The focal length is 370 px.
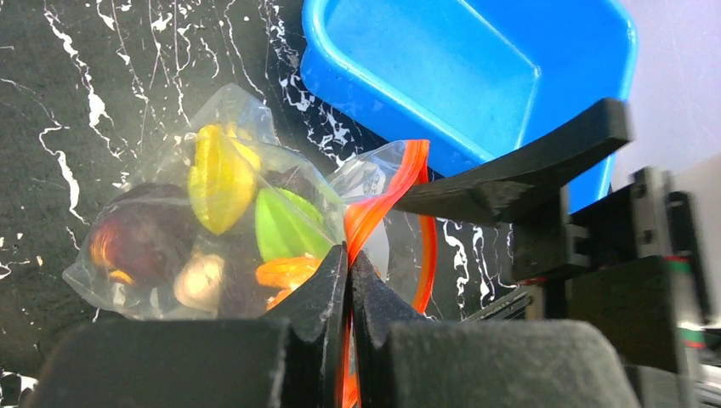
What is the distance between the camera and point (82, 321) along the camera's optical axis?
0.30 meters

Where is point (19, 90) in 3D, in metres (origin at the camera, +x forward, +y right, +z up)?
(0.291, -0.268, 0.094)

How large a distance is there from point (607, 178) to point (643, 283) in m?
0.36

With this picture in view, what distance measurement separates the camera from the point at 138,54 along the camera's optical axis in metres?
0.33

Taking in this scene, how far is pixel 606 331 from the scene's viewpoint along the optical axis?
14.1 centimetres

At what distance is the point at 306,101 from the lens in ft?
1.31

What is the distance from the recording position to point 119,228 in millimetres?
313

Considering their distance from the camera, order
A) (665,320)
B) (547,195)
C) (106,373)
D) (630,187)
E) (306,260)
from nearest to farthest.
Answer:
(106,373), (665,320), (630,187), (547,195), (306,260)

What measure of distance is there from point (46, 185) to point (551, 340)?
0.38m

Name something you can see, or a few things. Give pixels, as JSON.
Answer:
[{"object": "red-orange zipper", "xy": [400, 178]}]

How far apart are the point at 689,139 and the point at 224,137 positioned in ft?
2.26

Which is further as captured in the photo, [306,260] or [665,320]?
[306,260]

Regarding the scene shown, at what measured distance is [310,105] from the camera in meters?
0.40

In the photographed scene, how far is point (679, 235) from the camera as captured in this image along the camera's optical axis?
13.4cm

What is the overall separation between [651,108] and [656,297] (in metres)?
0.64

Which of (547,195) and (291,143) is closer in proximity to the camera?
(547,195)

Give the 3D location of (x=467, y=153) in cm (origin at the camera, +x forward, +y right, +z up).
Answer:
(34.1, 10.5, 5.0)

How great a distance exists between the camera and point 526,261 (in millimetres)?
205
